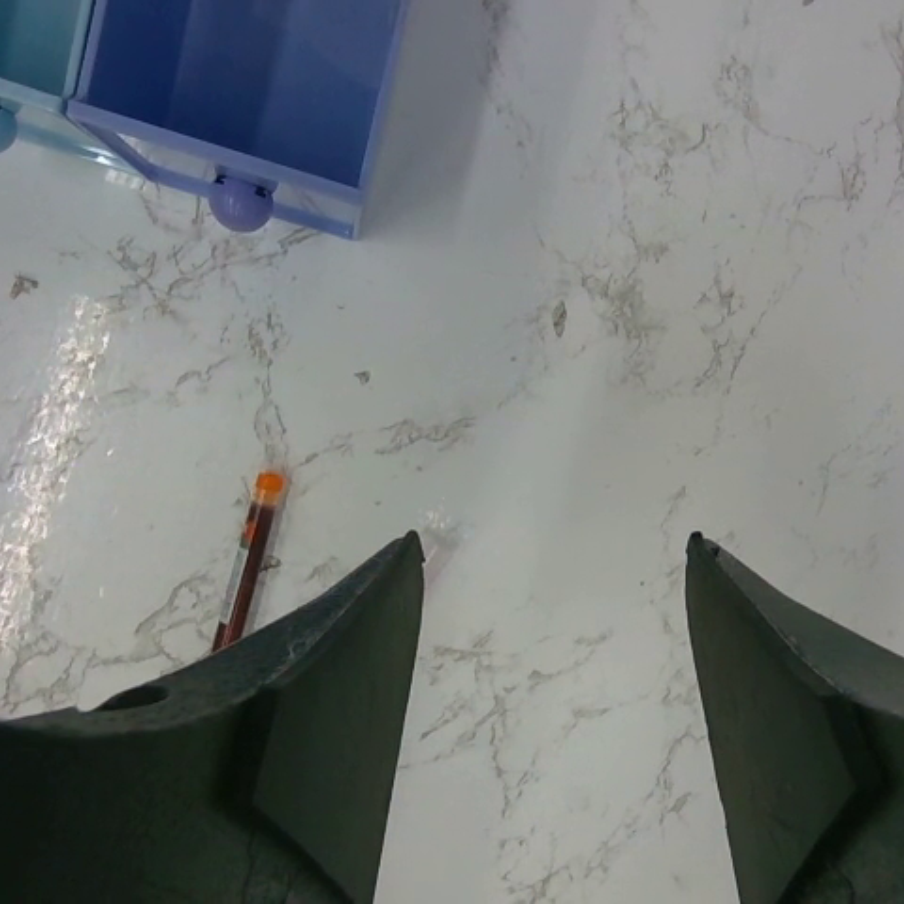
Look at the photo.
[request] How far should the hand move laterally to line up with the purple-blue bin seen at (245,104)?
1: right by 109 millimetres 2: left by 109 millimetres
[reply] 2
[request] How far forward along the gripper's pointing direction does the purple-blue bin sit relative to the gripper's fingertips?
1: 183 millimetres 2: 54 millimetres 3: 29 millimetres 4: 99 millimetres
[reply] 1
